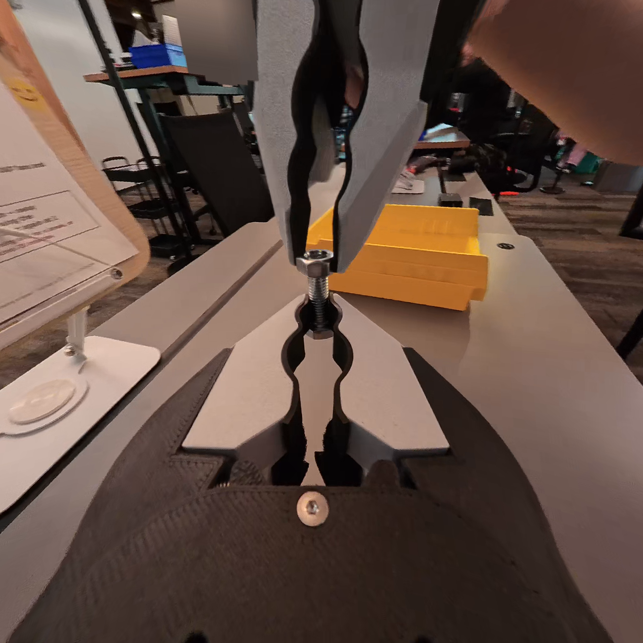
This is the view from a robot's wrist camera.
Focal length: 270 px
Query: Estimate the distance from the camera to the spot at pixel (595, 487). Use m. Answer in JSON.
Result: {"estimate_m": 0.233}
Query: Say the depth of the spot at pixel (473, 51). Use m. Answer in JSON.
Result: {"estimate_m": 0.192}
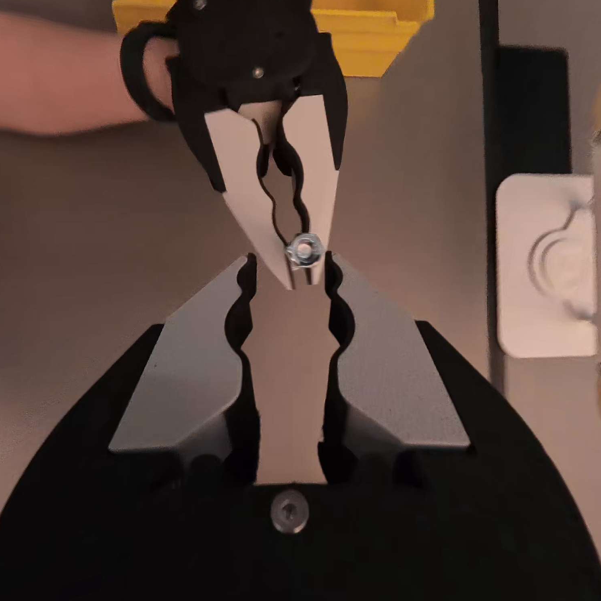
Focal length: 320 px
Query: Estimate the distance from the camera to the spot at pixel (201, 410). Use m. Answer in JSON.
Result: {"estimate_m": 0.070}
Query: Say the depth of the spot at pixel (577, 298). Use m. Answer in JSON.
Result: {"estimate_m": 0.415}
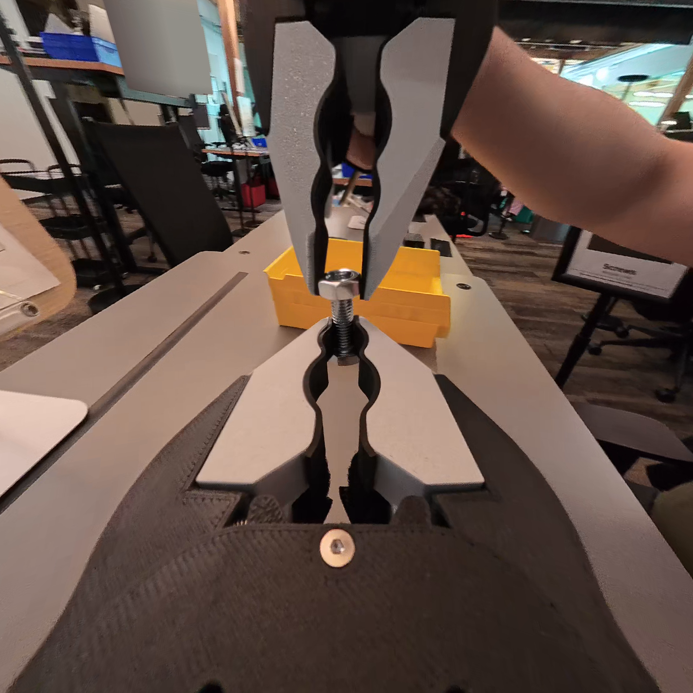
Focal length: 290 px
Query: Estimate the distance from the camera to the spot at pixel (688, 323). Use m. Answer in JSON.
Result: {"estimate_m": 1.569}
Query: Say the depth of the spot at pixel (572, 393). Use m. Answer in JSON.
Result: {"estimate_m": 1.453}
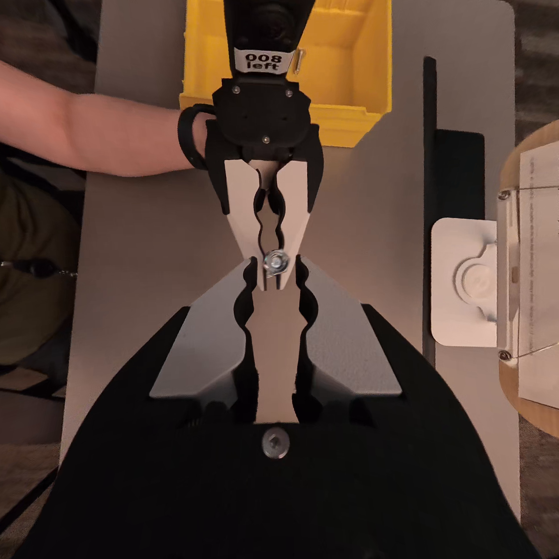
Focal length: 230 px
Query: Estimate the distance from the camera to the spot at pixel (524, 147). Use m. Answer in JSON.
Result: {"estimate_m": 0.279}
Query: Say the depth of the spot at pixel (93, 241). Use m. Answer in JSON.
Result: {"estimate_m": 0.374}
